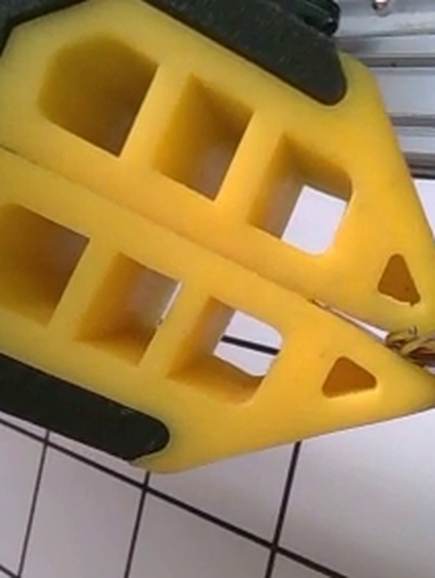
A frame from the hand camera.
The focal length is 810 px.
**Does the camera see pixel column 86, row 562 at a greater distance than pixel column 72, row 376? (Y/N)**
Y

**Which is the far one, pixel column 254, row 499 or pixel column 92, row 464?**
Pixel column 92, row 464 is deeper.

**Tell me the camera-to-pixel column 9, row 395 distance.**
91 mm, roughly.

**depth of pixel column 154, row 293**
I'd estimate 106 mm.

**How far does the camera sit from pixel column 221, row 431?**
Somewhere near 94 mm.

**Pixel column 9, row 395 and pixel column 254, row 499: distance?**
Estimated: 357 mm.

